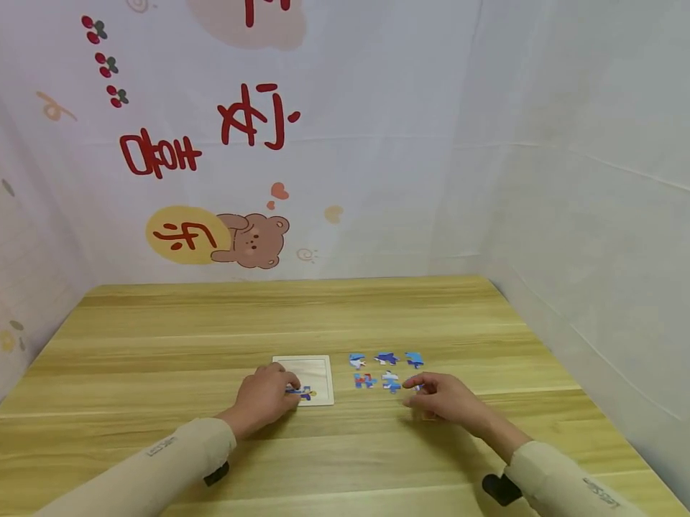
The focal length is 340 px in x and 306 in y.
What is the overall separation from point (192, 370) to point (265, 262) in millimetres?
308

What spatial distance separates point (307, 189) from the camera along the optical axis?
2.292 feet

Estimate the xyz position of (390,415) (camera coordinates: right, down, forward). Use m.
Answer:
(0.074, 0.287, 0.561)

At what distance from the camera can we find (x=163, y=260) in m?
0.739

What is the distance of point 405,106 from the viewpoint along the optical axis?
64.7 cm

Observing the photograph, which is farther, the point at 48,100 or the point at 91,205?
the point at 91,205

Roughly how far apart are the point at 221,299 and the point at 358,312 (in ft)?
1.048

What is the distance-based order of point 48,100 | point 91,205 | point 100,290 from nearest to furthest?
point 48,100 → point 91,205 → point 100,290

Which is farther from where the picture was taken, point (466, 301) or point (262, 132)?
point (466, 301)

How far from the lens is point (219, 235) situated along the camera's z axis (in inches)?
28.49

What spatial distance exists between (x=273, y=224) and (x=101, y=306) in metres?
0.434

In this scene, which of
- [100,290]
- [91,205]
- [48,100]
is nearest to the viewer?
[48,100]

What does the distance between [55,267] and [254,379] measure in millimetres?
496

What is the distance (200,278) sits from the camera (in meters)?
0.789

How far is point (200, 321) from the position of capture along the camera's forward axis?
0.698 m

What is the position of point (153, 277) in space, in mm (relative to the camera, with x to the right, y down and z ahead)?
(-452, 49, 757)

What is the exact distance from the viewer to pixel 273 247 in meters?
0.776

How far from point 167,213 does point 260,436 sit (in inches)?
19.79

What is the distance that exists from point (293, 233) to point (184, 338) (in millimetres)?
337

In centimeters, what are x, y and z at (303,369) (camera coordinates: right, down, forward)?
(-7.7, 23.0, 62.0)

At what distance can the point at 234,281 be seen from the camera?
81.5cm

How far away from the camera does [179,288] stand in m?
0.780

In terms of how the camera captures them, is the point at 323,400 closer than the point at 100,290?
Yes
